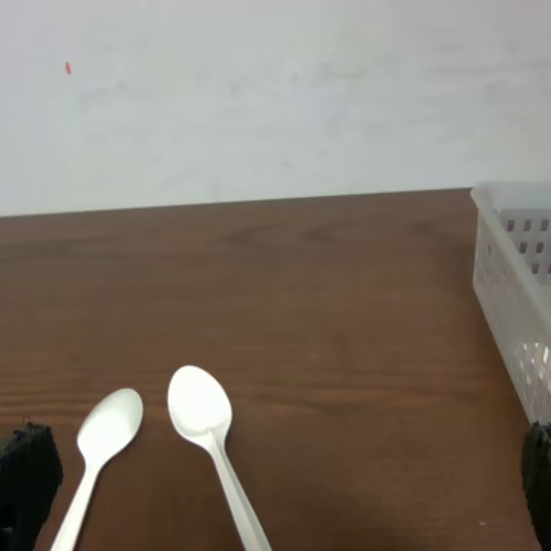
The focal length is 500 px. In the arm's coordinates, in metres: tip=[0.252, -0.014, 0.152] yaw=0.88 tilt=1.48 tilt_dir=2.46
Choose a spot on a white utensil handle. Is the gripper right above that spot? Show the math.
White utensil handle: pixel (244, 518)
Where the gripper would land: below the picture
Gap right in the picture ~ -0.027 m
Gap up in the picture ~ 0.093 m
Picture right, in the arm's axes = (cos(yaw), sin(yaw)) = (cos(0.88), sin(0.88)) = (0.637, 0.771)
Picture up, in the arm's axes = (-sin(yaw), cos(yaw)) = (-0.771, 0.637)
Move = gap right * picture right + gap up * picture up = -0.027 * (0.637, 0.771) + 0.093 * (-0.771, 0.637) = (-0.089, 0.038) m
New position = tip + move = (0.252, -0.014) + (-0.089, 0.038) = (0.163, 0.024) m
Distance to move = sqrt((-0.089)**2 + 0.038**2) = 0.097 m
Lined up (within 0.02 m)? 0.097 >= 0.02, so no
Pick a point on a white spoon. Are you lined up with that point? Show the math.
White spoon: pixel (199, 407)
Where the gripper would land: below the picture
Gap right in the picture ~ -0.061 m
Gap up in the picture ~ 0.166 m
Picture right, in the arm's axes = (cos(yaw), sin(yaw)) = (cos(0.88), sin(0.88)) = (0.637, 0.771)
Picture up, in the arm's axes = (-sin(yaw), cos(yaw)) = (-0.771, 0.637)
Move = gap right * picture right + gap up * picture up = -0.061 * (0.637, 0.771) + 0.166 * (-0.771, 0.637) = (-0.167, 0.059) m
New position = tip + move = (0.252, -0.014) + (-0.167, 0.059) = (0.085, 0.045) m
Distance to move = sqrt((-0.167)**2 + 0.059**2) = 0.177 m
Lined up (within 0.02 m)? 0.177 >= 0.02, so no
